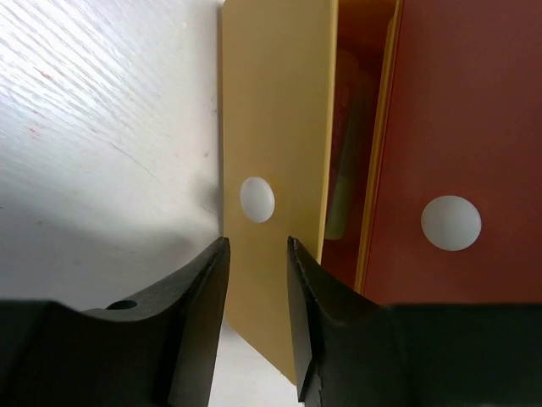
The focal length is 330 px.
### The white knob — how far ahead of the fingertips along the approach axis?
approx. 0.022 meters

